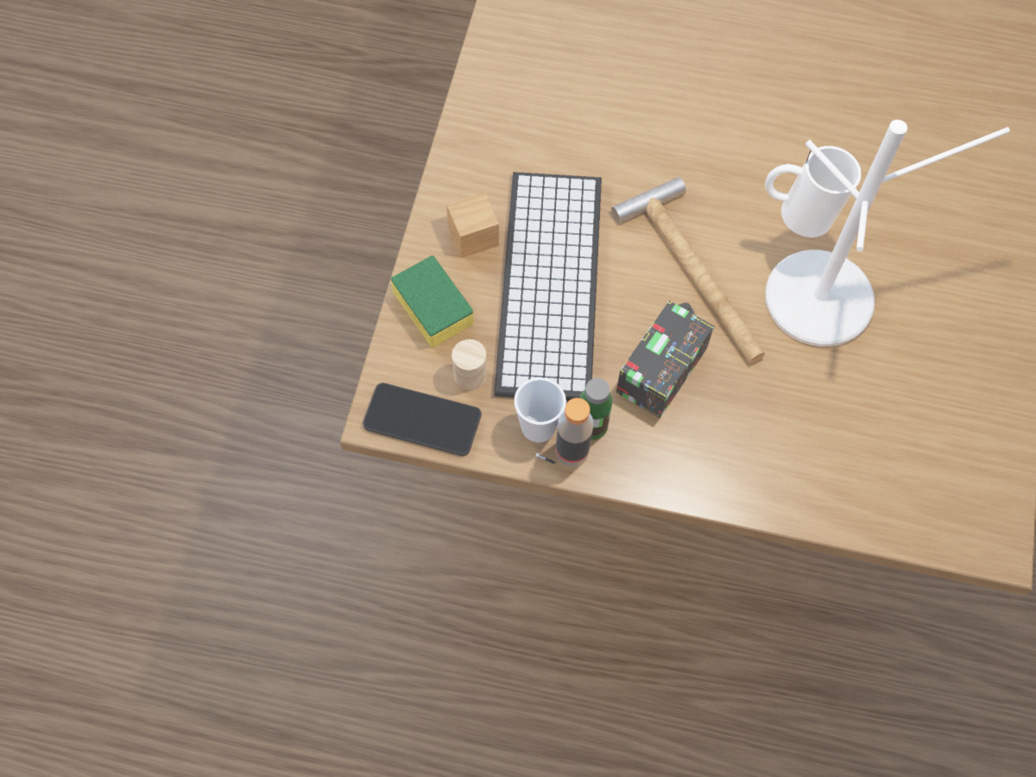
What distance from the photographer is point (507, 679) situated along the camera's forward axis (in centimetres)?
234.6

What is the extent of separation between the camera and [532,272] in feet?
5.69

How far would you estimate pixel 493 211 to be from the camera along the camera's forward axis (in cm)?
173.0

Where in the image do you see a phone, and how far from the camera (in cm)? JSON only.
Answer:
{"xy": [422, 419], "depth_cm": 164.7}

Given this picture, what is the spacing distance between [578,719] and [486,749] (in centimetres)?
17.9

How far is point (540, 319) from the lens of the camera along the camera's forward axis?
5.587 feet

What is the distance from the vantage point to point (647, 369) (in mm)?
1616

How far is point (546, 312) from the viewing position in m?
1.71

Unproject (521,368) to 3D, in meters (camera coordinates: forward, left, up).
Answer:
(1.671, -0.005, 0.027)

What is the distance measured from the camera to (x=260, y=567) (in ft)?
7.99

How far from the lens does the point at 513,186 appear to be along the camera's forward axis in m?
1.80

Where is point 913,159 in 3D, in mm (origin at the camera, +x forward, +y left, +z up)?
(1843, -588, 340)

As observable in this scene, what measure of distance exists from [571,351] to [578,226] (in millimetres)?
200

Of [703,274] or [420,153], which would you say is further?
[420,153]

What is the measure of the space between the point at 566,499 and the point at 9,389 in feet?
3.88

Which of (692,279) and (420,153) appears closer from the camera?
(692,279)

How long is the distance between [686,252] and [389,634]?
1040mm

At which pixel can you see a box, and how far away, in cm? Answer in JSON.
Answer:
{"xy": [664, 359], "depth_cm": 162.2}
